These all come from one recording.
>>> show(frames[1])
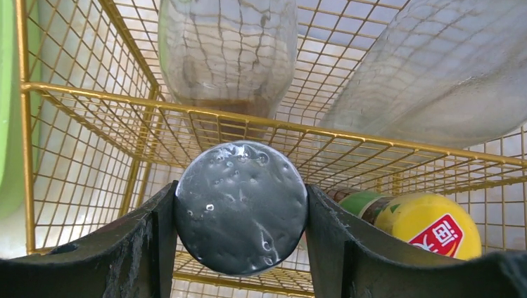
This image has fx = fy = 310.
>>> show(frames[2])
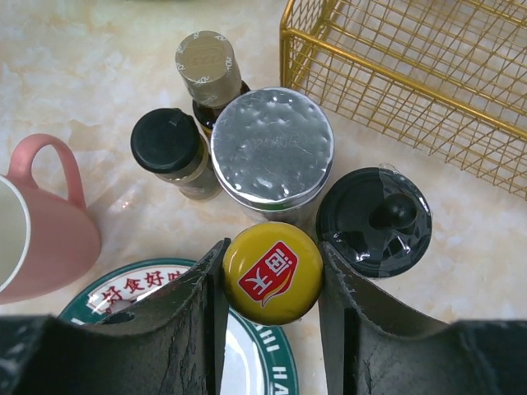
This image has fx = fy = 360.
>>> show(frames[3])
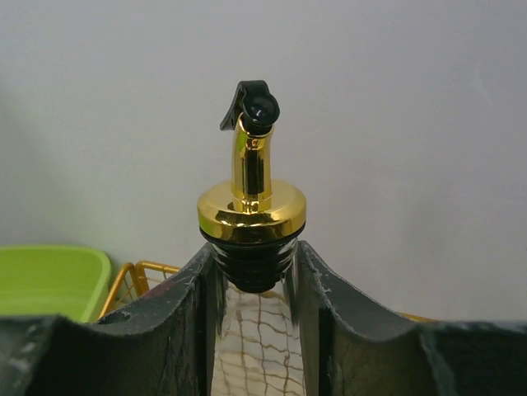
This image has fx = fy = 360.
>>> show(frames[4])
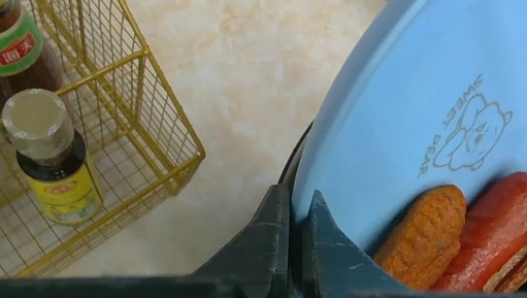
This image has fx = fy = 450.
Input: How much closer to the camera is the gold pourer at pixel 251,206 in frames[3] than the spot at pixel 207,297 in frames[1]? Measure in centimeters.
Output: 19.5 cm
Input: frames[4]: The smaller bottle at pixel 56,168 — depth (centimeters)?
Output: 25.8 cm
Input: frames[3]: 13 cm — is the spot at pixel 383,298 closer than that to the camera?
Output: No
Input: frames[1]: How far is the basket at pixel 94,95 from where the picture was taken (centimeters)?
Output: 13.1 cm
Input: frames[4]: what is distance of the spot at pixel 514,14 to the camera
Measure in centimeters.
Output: 14.8 cm
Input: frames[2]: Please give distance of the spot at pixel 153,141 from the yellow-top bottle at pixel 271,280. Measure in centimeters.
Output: 13.6 cm
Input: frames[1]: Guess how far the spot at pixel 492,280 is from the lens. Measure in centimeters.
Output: 3.8 cm
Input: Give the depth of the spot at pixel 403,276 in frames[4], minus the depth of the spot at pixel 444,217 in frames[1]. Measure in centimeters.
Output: 6.7 cm
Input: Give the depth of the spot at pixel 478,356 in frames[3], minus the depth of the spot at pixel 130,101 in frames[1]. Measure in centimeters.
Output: -9.8 cm
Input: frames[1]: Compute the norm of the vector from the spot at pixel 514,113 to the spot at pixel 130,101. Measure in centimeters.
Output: 15.2 cm
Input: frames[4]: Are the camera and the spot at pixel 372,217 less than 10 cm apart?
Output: No
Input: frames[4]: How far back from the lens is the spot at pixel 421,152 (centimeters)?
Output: 16.6 cm
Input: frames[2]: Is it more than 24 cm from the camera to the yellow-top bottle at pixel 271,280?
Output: No
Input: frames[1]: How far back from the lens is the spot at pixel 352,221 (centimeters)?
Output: 9.9 cm
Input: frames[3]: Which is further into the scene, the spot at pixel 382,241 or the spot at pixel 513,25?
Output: The spot at pixel 382,241
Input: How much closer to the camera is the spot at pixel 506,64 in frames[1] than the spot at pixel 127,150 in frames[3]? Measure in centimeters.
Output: 23.8 cm
